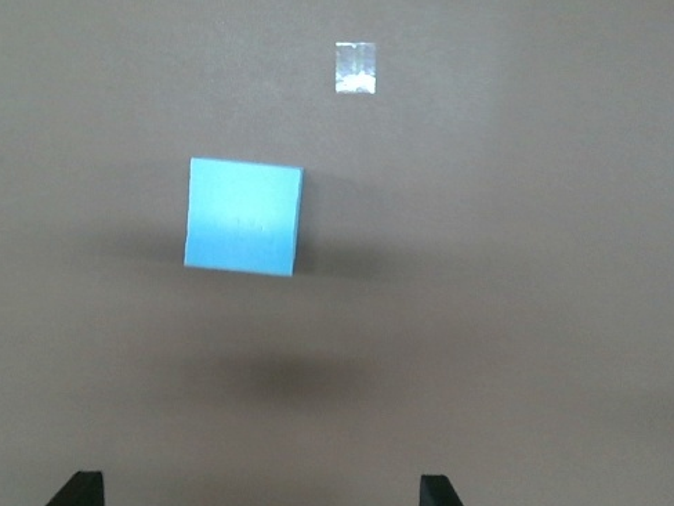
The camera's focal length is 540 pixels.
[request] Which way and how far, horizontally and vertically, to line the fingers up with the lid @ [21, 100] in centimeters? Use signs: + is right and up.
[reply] Lid not found.
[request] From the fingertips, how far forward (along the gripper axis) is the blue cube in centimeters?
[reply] 14.3
